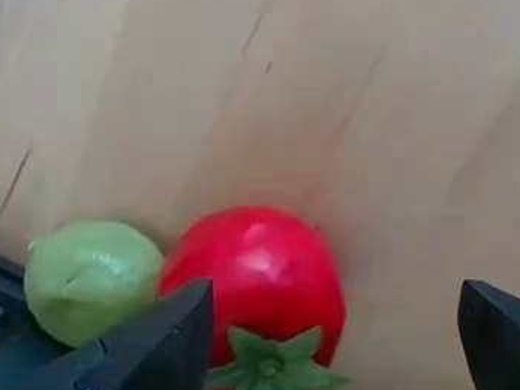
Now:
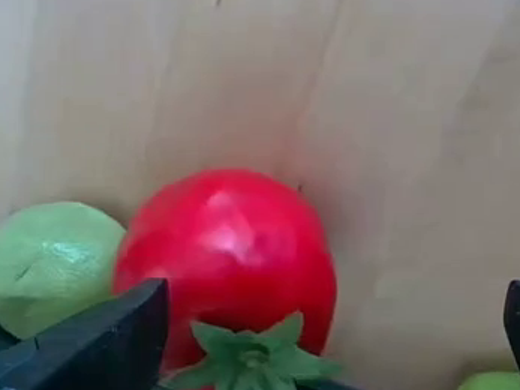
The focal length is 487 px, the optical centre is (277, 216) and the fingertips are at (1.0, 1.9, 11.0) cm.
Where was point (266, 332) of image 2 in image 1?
[289, 341]
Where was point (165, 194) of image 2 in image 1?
[207, 221]
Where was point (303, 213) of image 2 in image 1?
[322, 251]
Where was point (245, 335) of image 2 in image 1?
[270, 343]
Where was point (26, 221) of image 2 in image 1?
[78, 233]
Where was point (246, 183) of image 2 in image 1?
[279, 219]
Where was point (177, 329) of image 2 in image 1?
[216, 333]
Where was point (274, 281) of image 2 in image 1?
[299, 299]
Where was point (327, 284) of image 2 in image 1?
[338, 310]
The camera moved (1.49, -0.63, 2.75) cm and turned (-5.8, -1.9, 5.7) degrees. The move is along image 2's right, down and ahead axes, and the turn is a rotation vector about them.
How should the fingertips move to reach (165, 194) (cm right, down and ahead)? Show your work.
Match in image 1: (207, 221)
Lens distortion: small
Without the rotation = (207, 221) rotated by (5.8, 1.9, -5.7) degrees = (222, 178)
Parallax in x = 222 - 165 = 57 px
Pixels from centre = 222 - 277 = -55 px
Depth = (focal length * move right - pixels from centre * move ahead) / parallax = (487 * 1.49 - (-55) * 2.75) / 57 = (725.63 - (-151.25)) / 57 = 876.88 / 57 = 15.4 cm
Right of the camera = (x - centre x) * depth / focal length = (165 - 277) * 15.4 / 487 = -3.5 cm
Down from the camera = (y - centre y) * depth / focal length = (194 - 216) * 15.4 / 487 = -0.7 cm
Offset = (right, down, depth) - fingertips = (-3.5, -0.7, 15.4) - (1.0, 1.9, 11.0) = (-4.5, -2.6, 4.4) cm
Would closing now pinch that exact spot? no
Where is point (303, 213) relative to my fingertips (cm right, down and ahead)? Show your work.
Match in image 1: (322, 251)
Lens distortion: small
Without the rotation = (322, 251) rotated by (5.8, 1.9, -5.7) degrees = (339, 196)
Parallax in x = 339 - 303 = 36 px
Pixels from centre = 339 - 277 = 62 px
Depth = (focal length * move right - pixels from centre * move ahead) / parallax = (487 * 1.49 - 62 * 2.75) / 36 = (725.63 - 170.5) / 36 = 555.13 / 36 = 15.4 cm
Right of the camera = (x - centre x) * depth / focal length = (303 - 277) * 15.4 / 487 = 0.8 cm
Down from the camera = (y - centre y) * depth / focal length = (213 - 216) * 15.4 / 487 = -0.1 cm
Offset = (right, down, depth) - fingertips = (0.8, -0.1, 15.4) - (1.0, 1.9, 11.0) = (-0.2, -2.0, 4.4) cm
Would closing now pinch that exact spot? no
